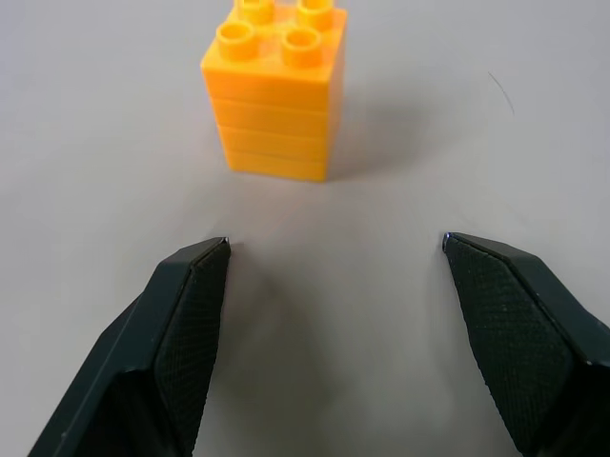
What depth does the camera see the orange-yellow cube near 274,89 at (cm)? 9
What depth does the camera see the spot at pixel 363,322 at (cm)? 9
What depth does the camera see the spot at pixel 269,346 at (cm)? 9
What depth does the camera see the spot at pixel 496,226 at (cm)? 11
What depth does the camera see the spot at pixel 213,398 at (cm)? 8
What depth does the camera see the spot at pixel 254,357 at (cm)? 9
